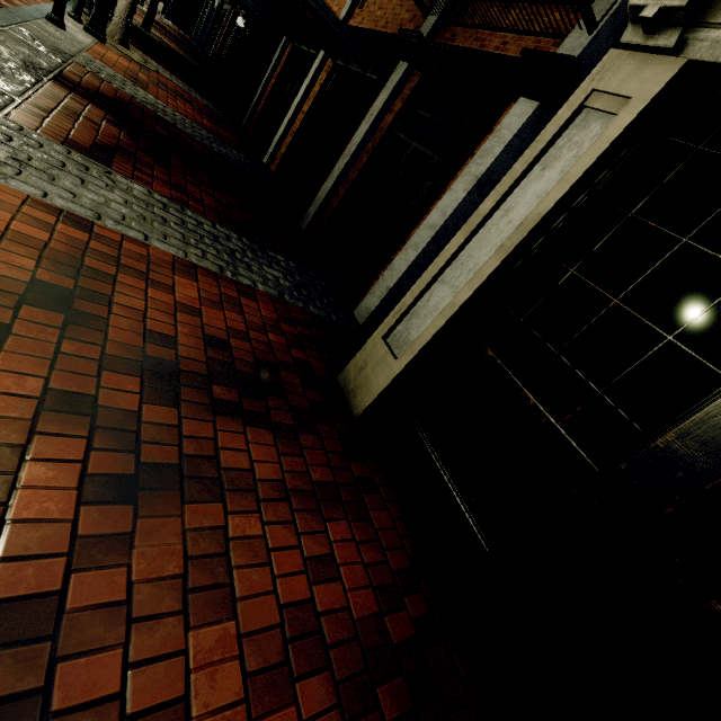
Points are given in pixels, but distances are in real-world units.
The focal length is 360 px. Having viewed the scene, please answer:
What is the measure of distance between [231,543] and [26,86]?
530cm

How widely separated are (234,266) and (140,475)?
2654mm

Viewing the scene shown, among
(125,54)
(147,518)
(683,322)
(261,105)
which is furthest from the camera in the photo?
(261,105)

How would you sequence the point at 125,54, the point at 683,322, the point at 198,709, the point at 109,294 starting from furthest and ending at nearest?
the point at 125,54
the point at 109,294
the point at 683,322
the point at 198,709

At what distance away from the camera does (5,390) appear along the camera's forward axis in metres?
1.56

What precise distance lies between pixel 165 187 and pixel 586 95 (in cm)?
424

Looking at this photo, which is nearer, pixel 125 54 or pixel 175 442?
pixel 175 442

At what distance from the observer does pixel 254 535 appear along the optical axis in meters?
1.78

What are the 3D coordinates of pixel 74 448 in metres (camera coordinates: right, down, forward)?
(-1.24, 0.38, 1.56)

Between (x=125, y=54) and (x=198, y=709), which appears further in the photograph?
(x=125, y=54)

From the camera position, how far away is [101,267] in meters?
2.53

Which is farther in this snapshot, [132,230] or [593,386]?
[132,230]

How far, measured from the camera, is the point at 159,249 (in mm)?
3166

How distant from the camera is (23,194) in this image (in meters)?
2.59

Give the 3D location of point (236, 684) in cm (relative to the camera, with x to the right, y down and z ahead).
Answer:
(-46, 118, 132)

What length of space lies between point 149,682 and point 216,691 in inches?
9.2

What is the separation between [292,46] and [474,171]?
1053 cm

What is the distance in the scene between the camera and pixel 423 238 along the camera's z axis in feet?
14.5

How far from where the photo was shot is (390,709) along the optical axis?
1.58m

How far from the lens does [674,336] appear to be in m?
1.80

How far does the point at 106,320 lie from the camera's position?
2211 millimetres

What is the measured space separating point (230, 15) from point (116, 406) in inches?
1046

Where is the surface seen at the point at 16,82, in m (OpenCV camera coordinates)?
(-3.61, -2.91, 3.78)
